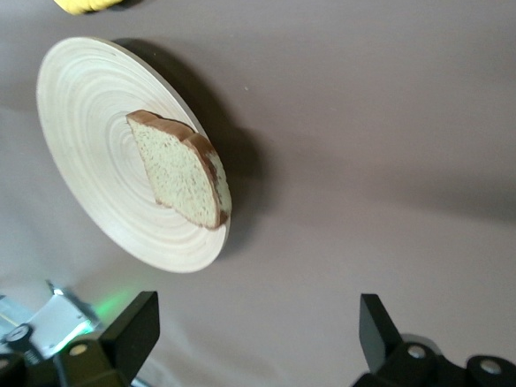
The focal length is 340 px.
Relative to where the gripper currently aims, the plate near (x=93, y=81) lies 19.3 cm left and 13.7 cm up.
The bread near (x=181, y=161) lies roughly 18.8 cm from the fingertips.
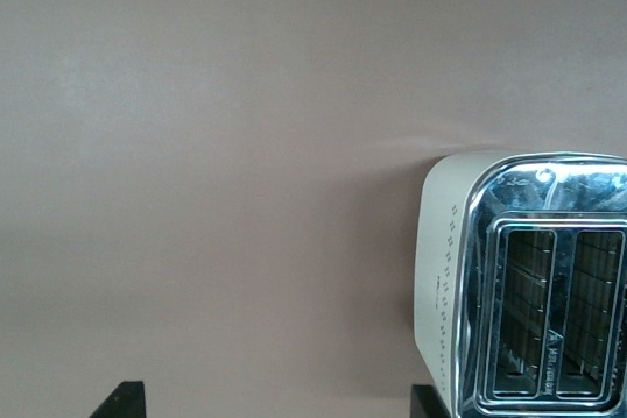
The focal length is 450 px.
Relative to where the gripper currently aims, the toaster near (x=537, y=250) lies 19.1 cm right and 2.1 cm up.
